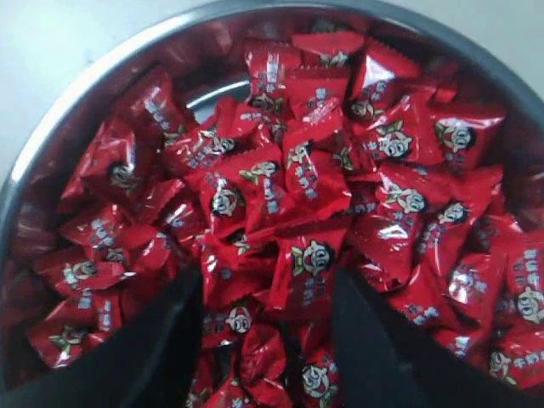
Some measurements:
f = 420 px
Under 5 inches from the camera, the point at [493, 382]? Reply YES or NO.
YES
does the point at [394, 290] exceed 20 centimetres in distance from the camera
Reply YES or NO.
NO
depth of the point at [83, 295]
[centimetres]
17.2 centimetres
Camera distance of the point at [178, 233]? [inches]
6.9 inches
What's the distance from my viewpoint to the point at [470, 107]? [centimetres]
17.1 centimetres
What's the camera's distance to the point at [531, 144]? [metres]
0.163 metres
